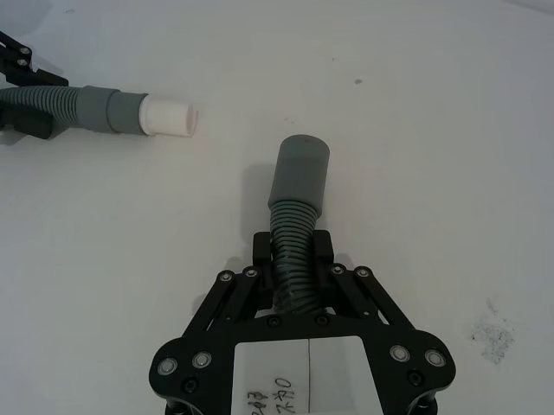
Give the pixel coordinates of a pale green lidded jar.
I'd need a view that shows the pale green lidded jar, and this one doesn't.
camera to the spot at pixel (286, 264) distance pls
Roughly 6.3 in.
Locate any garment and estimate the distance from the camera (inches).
I can't find the garment in this picture.
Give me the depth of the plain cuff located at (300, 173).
Maybe 6.9 in.
